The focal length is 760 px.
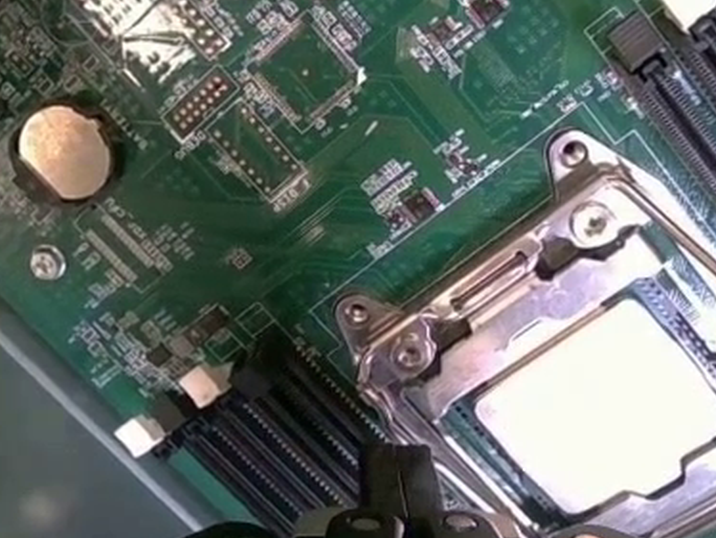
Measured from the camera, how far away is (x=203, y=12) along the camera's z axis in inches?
5.69

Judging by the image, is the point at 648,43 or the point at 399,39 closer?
the point at 648,43

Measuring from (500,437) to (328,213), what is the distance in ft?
0.201

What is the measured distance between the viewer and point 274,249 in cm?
16.2

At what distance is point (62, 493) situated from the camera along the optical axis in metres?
0.181

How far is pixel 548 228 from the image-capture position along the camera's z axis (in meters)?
0.150

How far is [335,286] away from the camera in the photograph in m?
0.164

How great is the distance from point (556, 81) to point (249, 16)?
60mm

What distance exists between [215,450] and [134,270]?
1.82 inches

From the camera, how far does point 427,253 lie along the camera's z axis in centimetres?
16.0

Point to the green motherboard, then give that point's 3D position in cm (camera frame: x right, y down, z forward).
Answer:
(360, 73), at (0.1, -3.8, 14.6)

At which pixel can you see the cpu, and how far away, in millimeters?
(604,403), 160 millimeters

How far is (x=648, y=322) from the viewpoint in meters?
0.153

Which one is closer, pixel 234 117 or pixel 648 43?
pixel 648 43

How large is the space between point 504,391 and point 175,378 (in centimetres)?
7.5

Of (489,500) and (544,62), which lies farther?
(489,500)

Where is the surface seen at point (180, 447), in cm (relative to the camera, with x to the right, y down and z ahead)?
(-4.3, 4.3, 18.2)

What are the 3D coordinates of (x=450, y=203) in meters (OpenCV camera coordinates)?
(0.019, -0.013, 0.155)

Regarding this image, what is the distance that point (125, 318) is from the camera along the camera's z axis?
17.2cm
